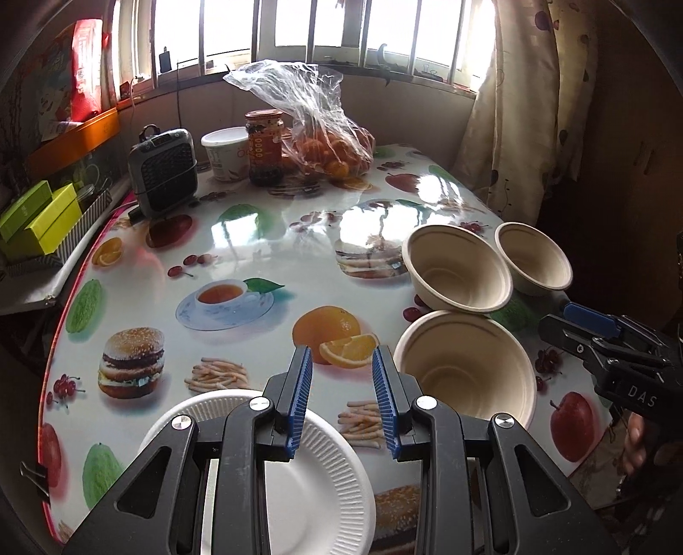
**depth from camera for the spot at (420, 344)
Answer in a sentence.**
It's 8.1 inches away.

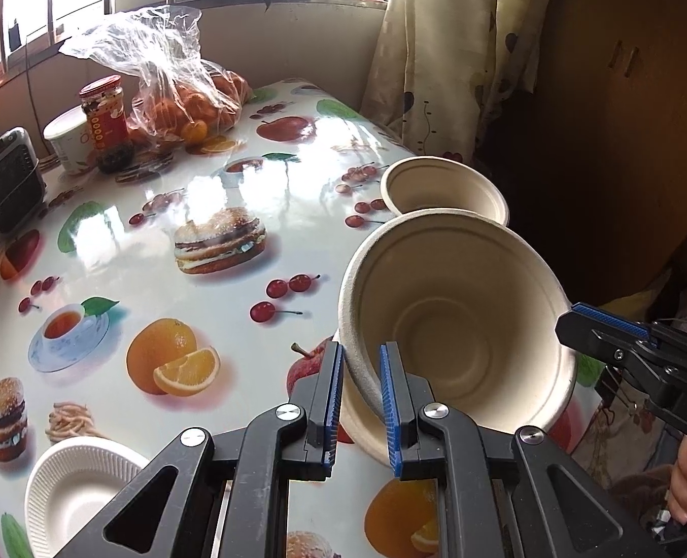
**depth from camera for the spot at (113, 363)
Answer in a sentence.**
It's 7.6 inches away.

